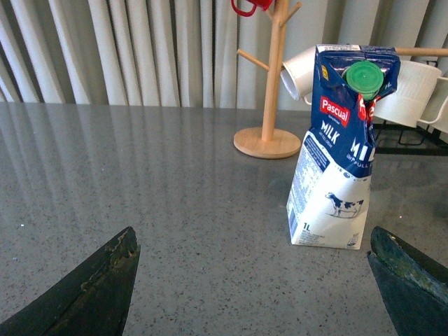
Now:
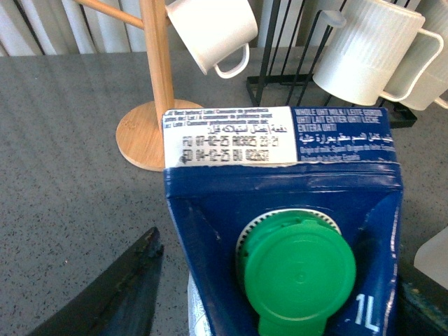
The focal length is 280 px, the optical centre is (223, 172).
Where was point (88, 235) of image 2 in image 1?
[220, 179]
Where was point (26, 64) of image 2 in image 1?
[172, 109]
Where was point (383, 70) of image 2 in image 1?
[417, 100]
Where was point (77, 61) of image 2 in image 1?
[202, 110]
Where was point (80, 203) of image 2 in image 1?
[213, 166]
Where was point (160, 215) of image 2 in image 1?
[264, 176]
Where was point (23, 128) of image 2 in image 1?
[174, 134]
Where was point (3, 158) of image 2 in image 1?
[165, 145]
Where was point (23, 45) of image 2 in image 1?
[172, 99]
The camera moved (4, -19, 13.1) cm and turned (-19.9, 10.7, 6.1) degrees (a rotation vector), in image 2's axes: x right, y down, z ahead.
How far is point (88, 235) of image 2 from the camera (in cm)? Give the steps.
Match in image 1: (220, 179)
Lens distortion: small
Without the rotation = (220, 179) rotated by (19.9, -10.7, -6.1) degrees = (160, 81)
Parallax in y = 81 - 235 = -154 px
Pixels from centre = 81 - 172 = -91 px
Depth = (focal length · move down - pixels from centre · move ahead) / parallax = (280 · (-19) - (-91) · 13.1) / (-154) = (-5320 - (-1192.1)) / (-154) = -4127.9 / (-154) = 26.8 cm
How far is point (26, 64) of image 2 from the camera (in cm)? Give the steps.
Match in image 1: (172, 109)
Lens distortion: small
Without the rotation = (172, 109) rotated by (19.9, -10.7, -6.1) degrees = (88, -4)
Parallax in y = -4 - 64 = -68 px
Pixels from centre = -4 - 172 = -176 px
Depth = (focal length · move down - pixels from centre · move ahead) / parallax = (280 · (-19) - (-176) · 13.1) / (-68) = (-5320 - (-2305.6)) / (-68) = -3014.4 / (-68) = 44.3 cm
